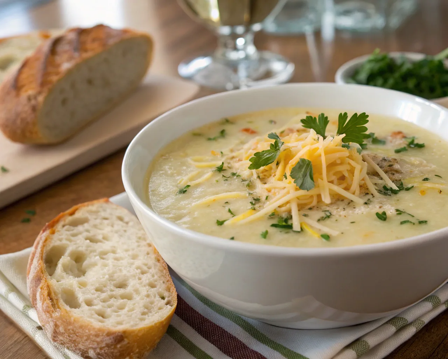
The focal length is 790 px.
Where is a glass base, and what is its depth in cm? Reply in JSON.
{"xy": [237, 70], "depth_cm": 50.2}
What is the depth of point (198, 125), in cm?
34.5
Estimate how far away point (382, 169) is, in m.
0.304
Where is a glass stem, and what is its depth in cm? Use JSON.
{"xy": [236, 48], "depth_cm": 50.8}
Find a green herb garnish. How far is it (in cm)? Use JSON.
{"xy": [266, 153], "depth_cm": 29.6}
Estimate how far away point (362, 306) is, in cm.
26.5
